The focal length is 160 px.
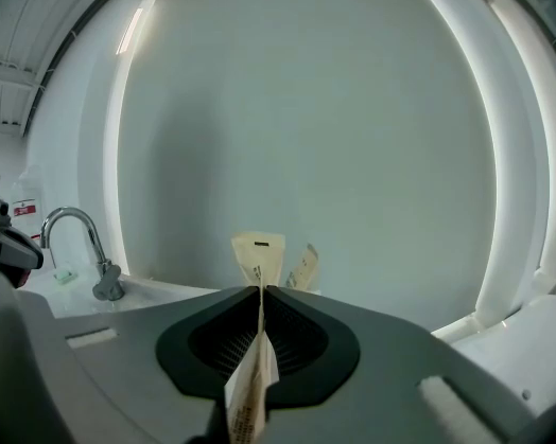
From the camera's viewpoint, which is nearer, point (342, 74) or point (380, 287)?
point (342, 74)

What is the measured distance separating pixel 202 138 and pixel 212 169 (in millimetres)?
103

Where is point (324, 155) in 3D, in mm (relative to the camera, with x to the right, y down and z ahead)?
(120, -169, 384)

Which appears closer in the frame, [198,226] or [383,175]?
[383,175]

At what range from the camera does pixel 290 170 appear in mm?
398

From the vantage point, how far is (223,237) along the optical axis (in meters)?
0.444

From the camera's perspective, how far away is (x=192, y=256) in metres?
0.464

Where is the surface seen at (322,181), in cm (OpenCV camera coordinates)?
(11.3, -10.2, 39.7)

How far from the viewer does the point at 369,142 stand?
0.367m

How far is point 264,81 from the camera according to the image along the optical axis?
0.356 metres

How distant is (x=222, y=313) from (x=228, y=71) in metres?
0.590

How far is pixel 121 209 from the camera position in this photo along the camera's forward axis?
1.546ft

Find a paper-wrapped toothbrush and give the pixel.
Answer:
[258,253]

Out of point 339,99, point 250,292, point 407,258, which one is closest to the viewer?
point 250,292

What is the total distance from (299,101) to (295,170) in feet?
0.631

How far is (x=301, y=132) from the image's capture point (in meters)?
0.378

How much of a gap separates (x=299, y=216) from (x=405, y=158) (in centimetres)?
34.3

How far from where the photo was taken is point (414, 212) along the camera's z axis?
38.8cm
